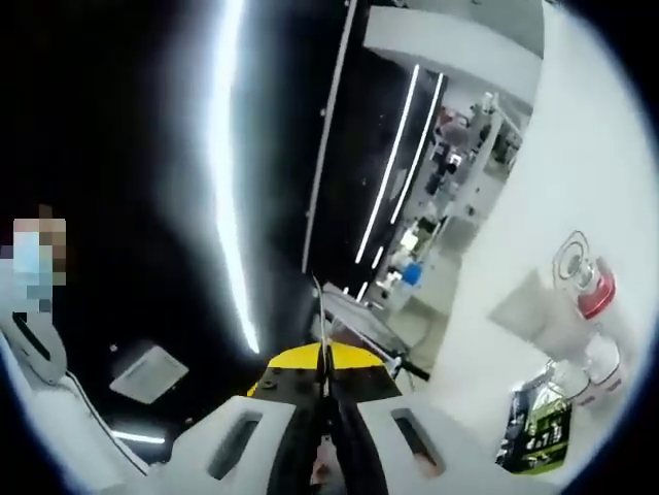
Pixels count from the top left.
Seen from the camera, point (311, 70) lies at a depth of 208 cm.
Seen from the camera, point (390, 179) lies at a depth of 448 cm.
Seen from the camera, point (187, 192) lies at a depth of 168 cm.
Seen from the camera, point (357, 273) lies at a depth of 545 cm.
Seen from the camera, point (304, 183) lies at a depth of 292 cm.
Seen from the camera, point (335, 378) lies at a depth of 7 cm.
